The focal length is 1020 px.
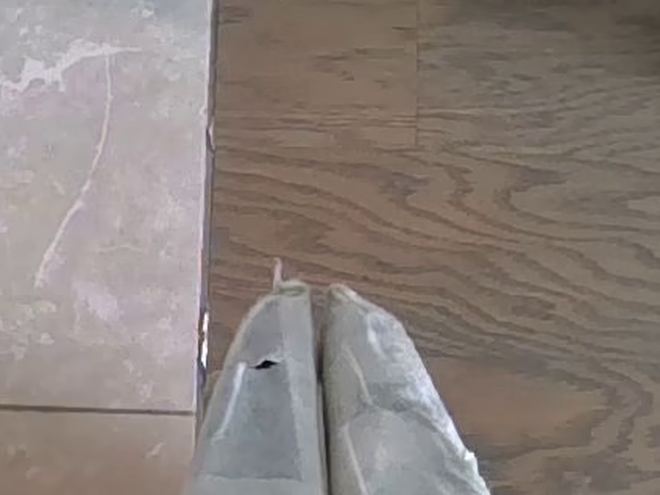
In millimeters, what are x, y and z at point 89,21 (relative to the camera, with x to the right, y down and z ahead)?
(-155, -143, 653)

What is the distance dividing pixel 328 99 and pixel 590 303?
0.680 feet

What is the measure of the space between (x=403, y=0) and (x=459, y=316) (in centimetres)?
20.6

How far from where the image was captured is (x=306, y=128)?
0.650 meters

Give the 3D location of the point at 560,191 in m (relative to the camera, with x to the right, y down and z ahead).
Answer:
(0.142, -0.032, 0.657)

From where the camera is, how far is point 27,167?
62.5 centimetres

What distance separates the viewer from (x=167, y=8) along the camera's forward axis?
66.0 cm

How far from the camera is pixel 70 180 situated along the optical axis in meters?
0.626

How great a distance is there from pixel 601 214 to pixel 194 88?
10.52 inches

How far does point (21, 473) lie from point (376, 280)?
0.812 feet

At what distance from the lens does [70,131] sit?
24.96 inches

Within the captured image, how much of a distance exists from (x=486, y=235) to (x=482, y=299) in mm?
40

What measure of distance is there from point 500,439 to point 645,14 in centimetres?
28.7

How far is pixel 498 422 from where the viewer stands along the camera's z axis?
0.621m

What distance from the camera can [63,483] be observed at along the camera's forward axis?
0.579m

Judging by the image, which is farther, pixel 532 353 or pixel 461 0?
pixel 461 0

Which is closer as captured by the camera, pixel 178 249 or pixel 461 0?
pixel 178 249

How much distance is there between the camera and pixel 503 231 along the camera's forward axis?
64.8cm

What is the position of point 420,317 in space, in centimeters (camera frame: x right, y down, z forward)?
(5.4, 4.5, 63.0)

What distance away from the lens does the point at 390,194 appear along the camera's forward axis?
0.646m
